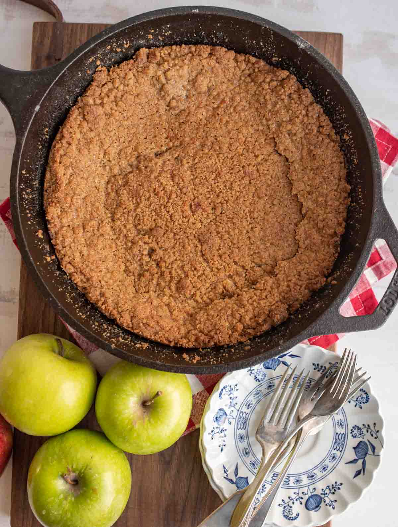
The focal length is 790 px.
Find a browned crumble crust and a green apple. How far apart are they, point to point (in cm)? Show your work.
Browned crumble crust: pixel (195, 195), depth ~ 63.2 cm
Green apple: pixel (142, 407), depth ~ 62.4 cm
Gap in the image plane ~ 17.4 cm
Depth gap = 63.2 - 62.4 = 0.8 cm
Distance = sqrt(gap in the image plane**2 + depth gap**2) = sqrt(17.4**2 + 0.8**2) = 17.4 cm
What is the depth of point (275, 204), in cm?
63.3
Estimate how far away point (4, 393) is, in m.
0.622
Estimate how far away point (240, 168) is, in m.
0.634
